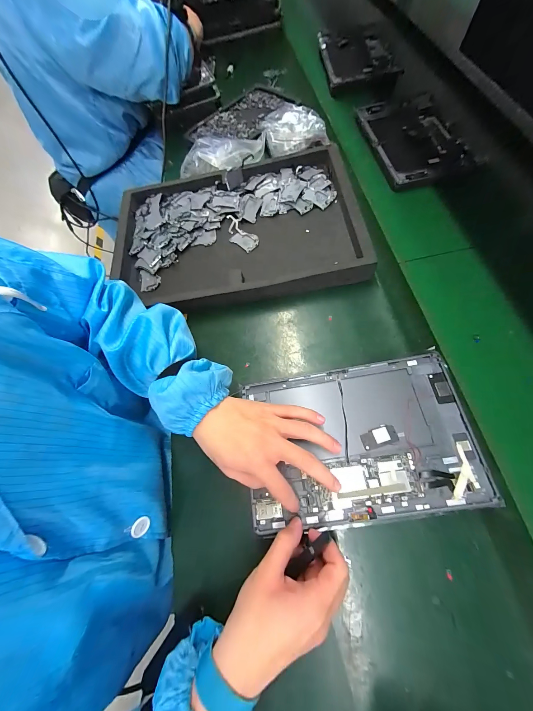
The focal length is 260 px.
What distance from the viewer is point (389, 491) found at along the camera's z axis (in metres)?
0.274

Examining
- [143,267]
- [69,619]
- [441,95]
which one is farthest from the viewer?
[441,95]

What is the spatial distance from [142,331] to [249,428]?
16.6 centimetres

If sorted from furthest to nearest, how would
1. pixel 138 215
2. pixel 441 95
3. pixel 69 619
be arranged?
pixel 441 95 > pixel 138 215 > pixel 69 619

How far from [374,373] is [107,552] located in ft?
1.099

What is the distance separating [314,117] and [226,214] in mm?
261

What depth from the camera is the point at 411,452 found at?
285 millimetres

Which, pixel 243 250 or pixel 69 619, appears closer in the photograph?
pixel 69 619

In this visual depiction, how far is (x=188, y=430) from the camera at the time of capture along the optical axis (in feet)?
0.867

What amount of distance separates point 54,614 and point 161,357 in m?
0.215

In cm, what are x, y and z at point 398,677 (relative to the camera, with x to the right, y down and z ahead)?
(12.5, 30.5, 24.4)

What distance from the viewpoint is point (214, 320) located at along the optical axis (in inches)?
16.25

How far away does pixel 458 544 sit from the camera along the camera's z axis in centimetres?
27.1

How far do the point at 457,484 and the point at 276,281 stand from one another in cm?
32.9

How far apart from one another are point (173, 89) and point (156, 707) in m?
0.911

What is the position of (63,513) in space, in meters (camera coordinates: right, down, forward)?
(-0.156, 0.121, 0.202)

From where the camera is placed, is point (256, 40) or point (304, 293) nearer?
point (304, 293)

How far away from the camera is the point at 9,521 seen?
161 millimetres

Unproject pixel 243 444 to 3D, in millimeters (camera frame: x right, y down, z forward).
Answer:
(-22, 88, 255)

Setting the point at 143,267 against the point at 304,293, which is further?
the point at 143,267

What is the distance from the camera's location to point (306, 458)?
252mm

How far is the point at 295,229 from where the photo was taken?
44.4cm

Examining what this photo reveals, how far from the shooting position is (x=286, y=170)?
48.2cm
